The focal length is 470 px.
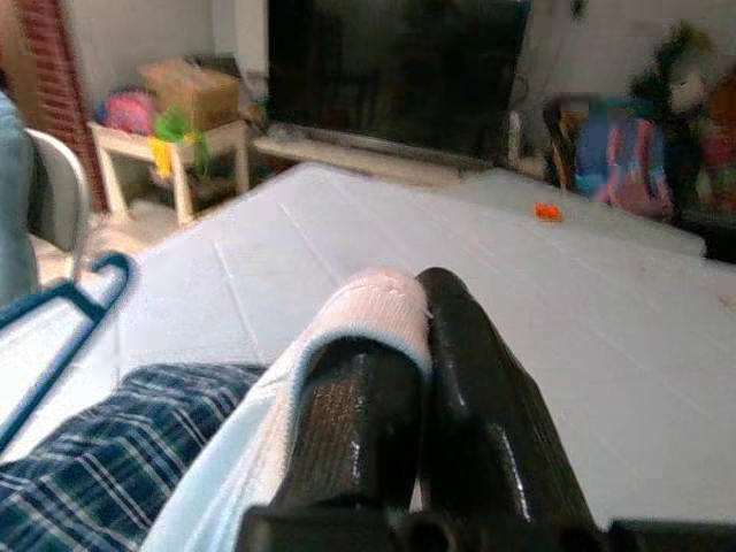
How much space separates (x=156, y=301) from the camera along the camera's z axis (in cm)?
47.7

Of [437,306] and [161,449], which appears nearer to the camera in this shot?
[437,306]

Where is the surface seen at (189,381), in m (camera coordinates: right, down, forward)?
(-0.116, 0.072, 0.306)

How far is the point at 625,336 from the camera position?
0.498 meters

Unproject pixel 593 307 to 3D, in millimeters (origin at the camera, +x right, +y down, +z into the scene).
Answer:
(265, 43, 544)

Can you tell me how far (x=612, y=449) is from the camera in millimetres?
358

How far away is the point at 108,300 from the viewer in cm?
29.3

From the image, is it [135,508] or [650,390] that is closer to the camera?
[135,508]

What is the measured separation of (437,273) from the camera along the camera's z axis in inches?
3.68

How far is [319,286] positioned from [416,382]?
1.522 feet

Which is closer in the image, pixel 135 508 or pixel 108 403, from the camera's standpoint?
pixel 135 508

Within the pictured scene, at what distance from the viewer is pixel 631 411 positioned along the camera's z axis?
39.7 centimetres

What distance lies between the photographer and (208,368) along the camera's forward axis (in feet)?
1.105

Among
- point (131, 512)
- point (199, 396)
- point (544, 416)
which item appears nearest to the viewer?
point (544, 416)

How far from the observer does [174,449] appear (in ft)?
0.770

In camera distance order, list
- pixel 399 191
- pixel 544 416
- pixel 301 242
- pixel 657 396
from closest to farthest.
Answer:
pixel 544 416 → pixel 657 396 → pixel 301 242 → pixel 399 191

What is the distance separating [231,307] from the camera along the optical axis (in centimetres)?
47.8

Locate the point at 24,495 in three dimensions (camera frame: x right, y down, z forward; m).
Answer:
(-0.146, 0.096, 0.201)

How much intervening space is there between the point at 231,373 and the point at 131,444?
9.3 centimetres

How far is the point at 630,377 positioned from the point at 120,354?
18.28 inches

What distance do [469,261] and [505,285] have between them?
65 millimetres

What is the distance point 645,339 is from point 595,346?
6.7 centimetres

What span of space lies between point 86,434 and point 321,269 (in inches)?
13.42
